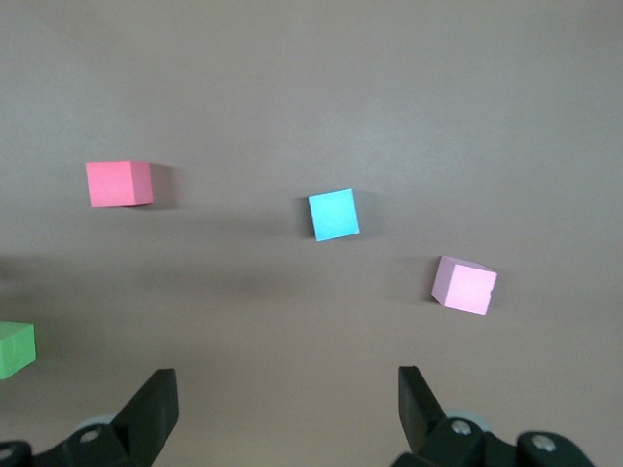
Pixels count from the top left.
If I nudge the light blue block at pixel 334,209 horizontally to decrease its separation from the gripper, does it move left or right?
Answer: Left
Scanning the image like a line of English text, which would you come to first, the pink block at pixel 463,282 or the light blue block at pixel 334,209?
Answer: The light blue block
If this image loads line by line from the bottom up, which of the pink block at pixel 463,282 or the light blue block at pixel 334,209 appears on screen first?
Answer: The pink block
Turn the image a quarter turn counterclockwise. Which of the light blue block at pixel 334,209 or the pink block at pixel 463,282 would then be further right?
Answer: The pink block
For the pink block at pixel 463,282 to switch to the other side of the gripper, must it move left or right in the camera's view?
Answer: Left
